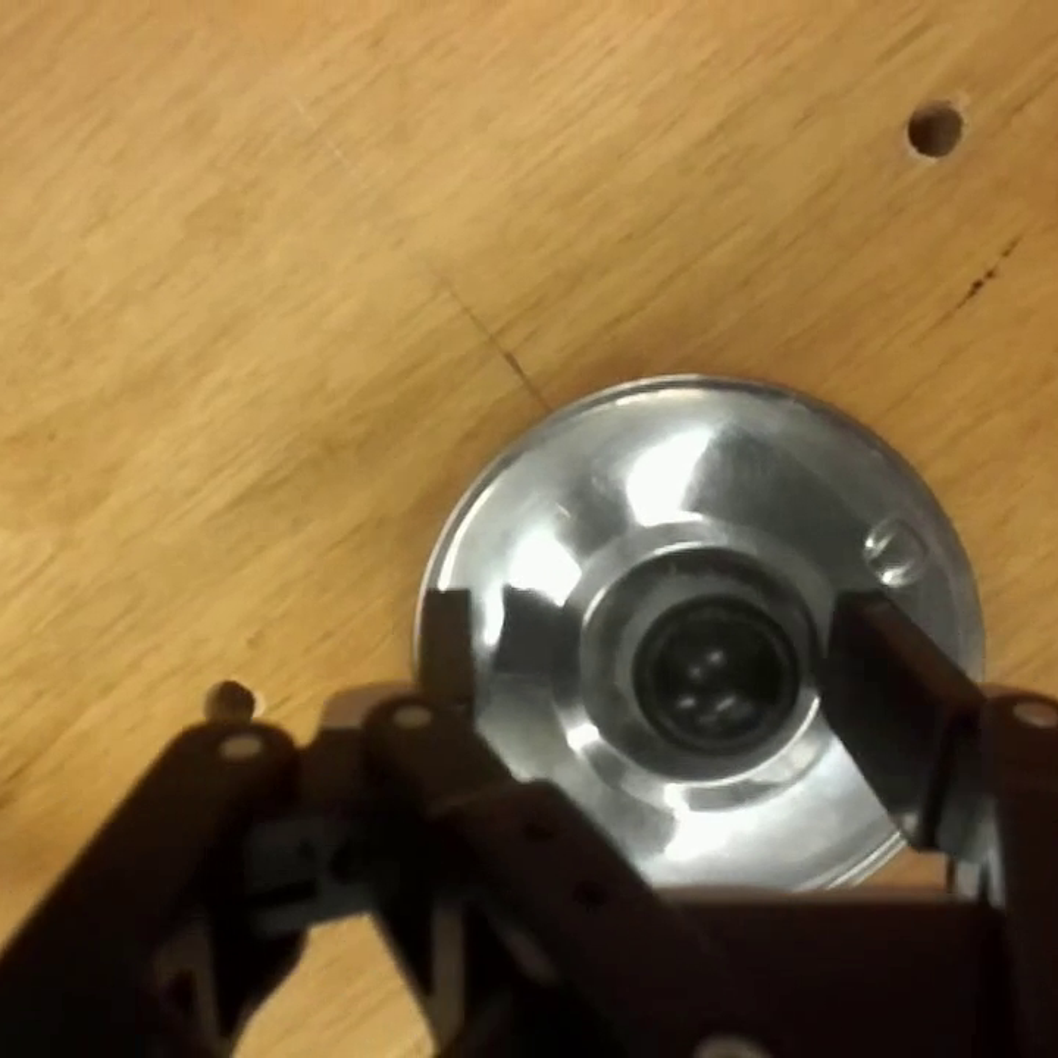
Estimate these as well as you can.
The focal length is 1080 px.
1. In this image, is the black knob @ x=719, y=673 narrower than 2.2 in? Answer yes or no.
Yes
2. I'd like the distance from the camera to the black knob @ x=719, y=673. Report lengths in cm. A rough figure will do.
It's 17 cm away.
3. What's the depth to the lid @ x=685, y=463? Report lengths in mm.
179 mm, roughly.
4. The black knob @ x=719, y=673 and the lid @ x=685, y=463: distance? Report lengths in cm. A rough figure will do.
I'd say 3 cm.
